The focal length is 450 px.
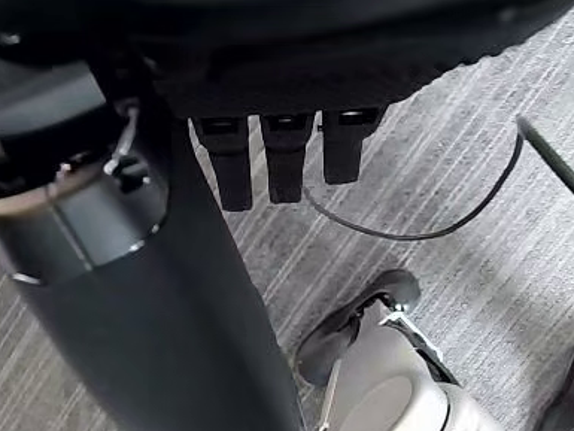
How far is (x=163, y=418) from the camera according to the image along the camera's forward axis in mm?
81

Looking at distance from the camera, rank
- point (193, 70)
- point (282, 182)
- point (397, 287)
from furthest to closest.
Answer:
point (397, 287) → point (282, 182) → point (193, 70)

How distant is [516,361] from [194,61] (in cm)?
61.4

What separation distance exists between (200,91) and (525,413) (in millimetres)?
639

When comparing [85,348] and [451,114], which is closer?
[85,348]

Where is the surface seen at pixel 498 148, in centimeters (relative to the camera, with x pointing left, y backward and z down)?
(-24.4, -56.1, -7.6)

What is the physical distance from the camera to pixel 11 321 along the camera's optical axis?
588 mm

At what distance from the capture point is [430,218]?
1.856 feet

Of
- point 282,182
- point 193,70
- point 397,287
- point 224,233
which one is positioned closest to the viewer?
point 193,70

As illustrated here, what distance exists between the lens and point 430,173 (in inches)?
22.25

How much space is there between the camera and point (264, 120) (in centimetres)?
12.1

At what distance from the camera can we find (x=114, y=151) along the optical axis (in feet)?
0.20

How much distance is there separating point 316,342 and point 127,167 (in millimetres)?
527

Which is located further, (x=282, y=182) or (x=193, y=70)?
(x=282, y=182)

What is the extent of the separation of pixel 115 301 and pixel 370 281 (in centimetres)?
52.5

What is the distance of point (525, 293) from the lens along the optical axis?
1.846ft

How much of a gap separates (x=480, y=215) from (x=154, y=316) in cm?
55.2

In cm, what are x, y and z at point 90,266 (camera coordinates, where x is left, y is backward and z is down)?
(2.9, -6.4, 0.7)

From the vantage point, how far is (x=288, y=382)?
10.2 cm

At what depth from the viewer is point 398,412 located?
0.25m

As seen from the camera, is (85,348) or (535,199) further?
(535,199)

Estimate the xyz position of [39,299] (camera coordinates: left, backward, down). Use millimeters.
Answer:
(38, -66, 13)

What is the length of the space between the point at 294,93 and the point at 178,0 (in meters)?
0.03
